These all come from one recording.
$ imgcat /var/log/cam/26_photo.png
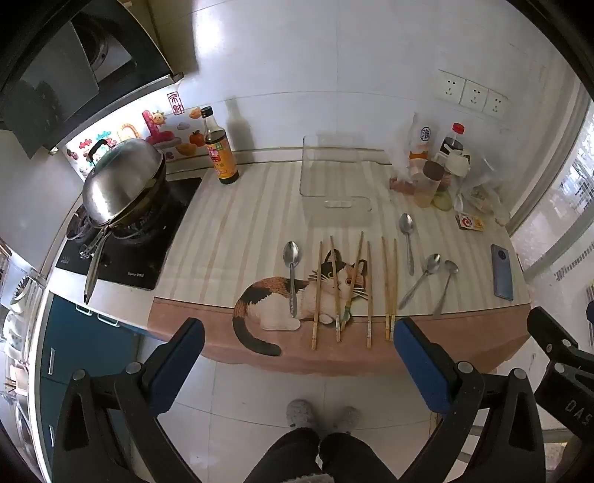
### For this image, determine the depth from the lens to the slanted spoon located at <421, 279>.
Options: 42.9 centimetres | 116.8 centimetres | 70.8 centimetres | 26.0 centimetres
42.9 centimetres

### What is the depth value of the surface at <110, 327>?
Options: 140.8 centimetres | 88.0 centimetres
88.0 centimetres

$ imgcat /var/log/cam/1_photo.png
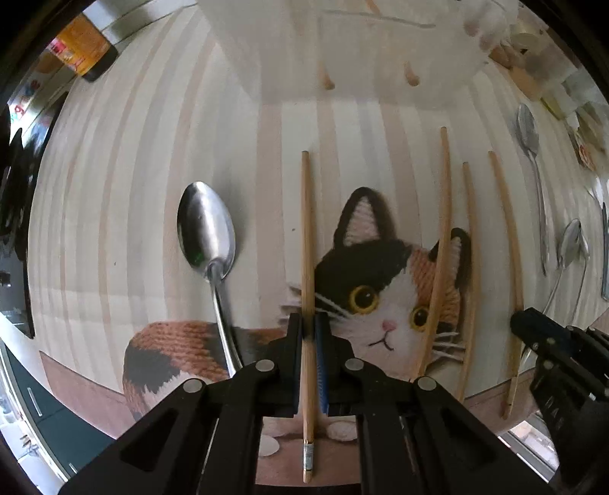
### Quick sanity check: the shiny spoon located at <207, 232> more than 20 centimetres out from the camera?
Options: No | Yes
No

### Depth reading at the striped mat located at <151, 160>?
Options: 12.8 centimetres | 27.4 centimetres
12.8 centimetres

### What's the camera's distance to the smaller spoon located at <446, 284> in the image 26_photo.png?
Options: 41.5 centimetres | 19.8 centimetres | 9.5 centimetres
41.5 centimetres

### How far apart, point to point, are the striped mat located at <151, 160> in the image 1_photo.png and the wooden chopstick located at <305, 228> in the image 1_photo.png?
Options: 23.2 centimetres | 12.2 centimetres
12.2 centimetres

